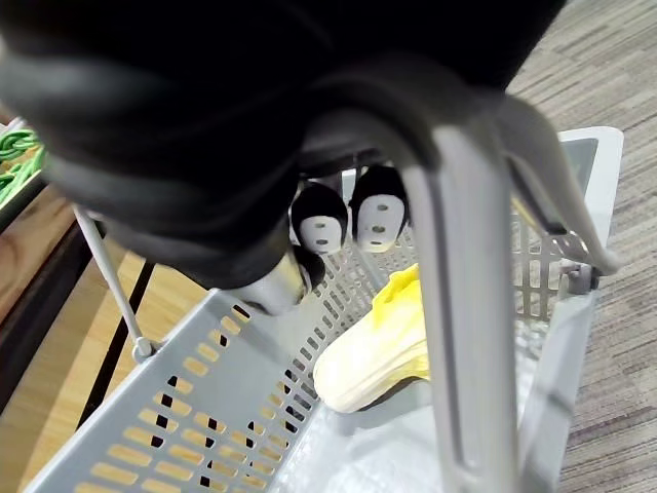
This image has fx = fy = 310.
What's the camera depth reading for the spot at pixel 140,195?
Roughly 5.5 cm.
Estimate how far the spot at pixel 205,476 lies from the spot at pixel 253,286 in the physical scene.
approx 25.8 cm
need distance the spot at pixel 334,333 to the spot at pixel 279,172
It's about 31.5 cm.
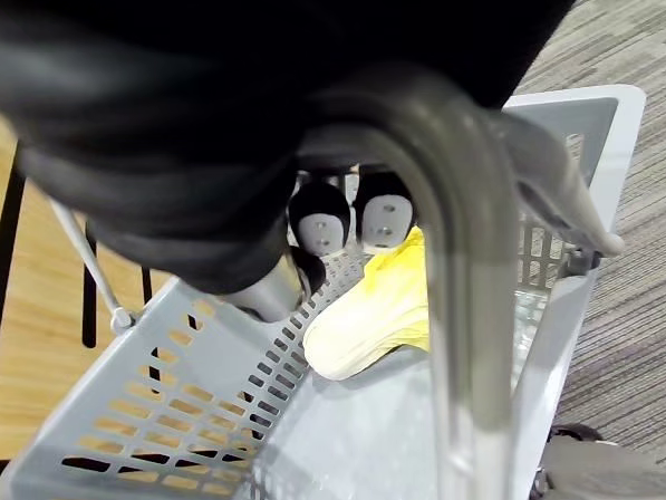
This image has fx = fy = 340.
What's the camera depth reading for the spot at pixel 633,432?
Roughly 44.8 cm.
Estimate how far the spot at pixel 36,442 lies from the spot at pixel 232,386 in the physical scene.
approx 13.6 cm
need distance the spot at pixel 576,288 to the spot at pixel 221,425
It's about 28.5 cm.
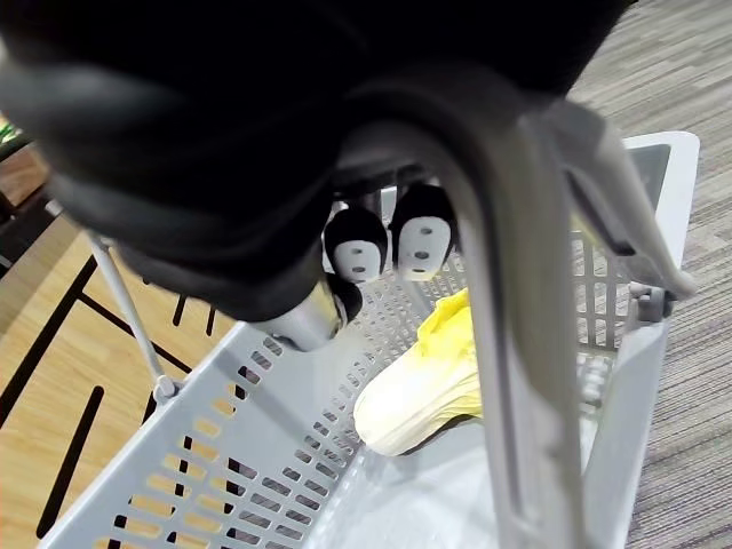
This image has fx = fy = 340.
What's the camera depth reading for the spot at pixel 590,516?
Roughly 11.2 cm.
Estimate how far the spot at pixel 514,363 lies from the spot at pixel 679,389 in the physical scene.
approx 62.2 cm
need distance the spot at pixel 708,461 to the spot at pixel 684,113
It's about 89.5 cm.
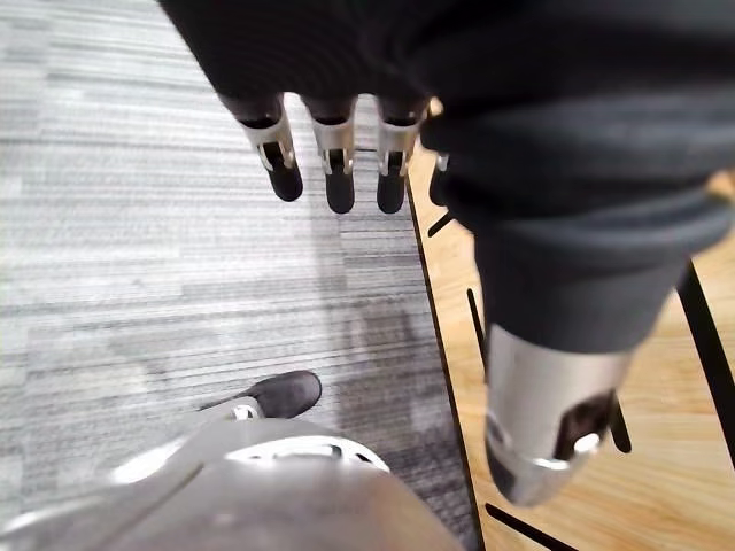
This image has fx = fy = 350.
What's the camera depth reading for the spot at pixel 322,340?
Roughly 65.8 cm.
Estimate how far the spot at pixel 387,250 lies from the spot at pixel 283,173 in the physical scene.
approx 59.7 cm
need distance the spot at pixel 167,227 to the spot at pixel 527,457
It's about 71.7 cm.
